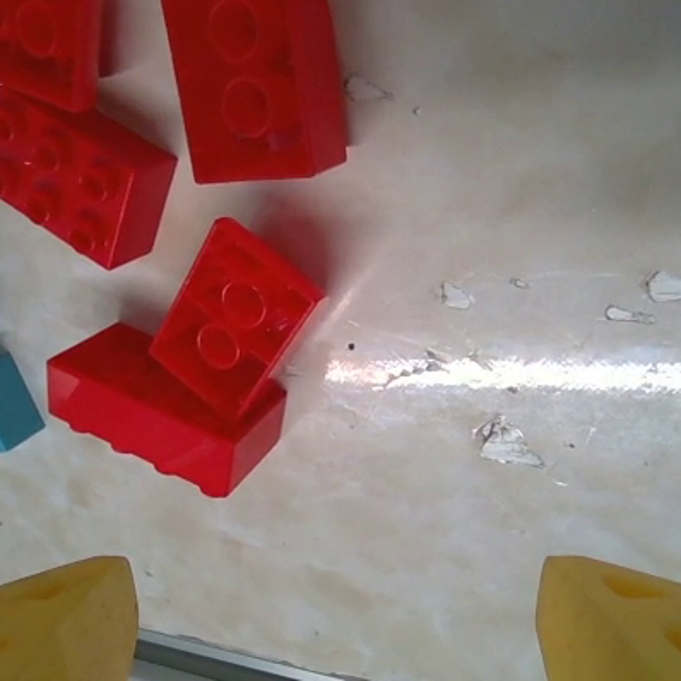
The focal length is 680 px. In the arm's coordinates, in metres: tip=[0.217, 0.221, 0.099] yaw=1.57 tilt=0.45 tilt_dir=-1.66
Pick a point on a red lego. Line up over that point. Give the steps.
Red lego: pixel (247, 2)
Going straight down, the gripper lands at: (491, 344)
Error right in the picture ≈ -0.052 m
Error up in the picture ≈ 0.078 m
Picture right, in the arm's axes = (cos(yaw), sin(yaw)) = (cos(1.57), sin(1.57)) = (0.001, 1.000)
Picture up, in the arm's axes = (-sin(yaw), cos(yaw)) = (-1.000, 0.001)
Move = error right * picture right + error up * picture up = -0.052 * (0.001, 1.000) + 0.078 * (-1.000, 0.001) = (-0.078, -0.052) m
Target = tip + move = (0.217, 0.221) + (-0.078, -0.052) = (0.139, 0.169) m
Distance to move = sqrt((-0.078)^2 + (-0.052)^2) = 0.094 m
Already lined up (within 0.02 m)? 0.094 >= 0.02, so no
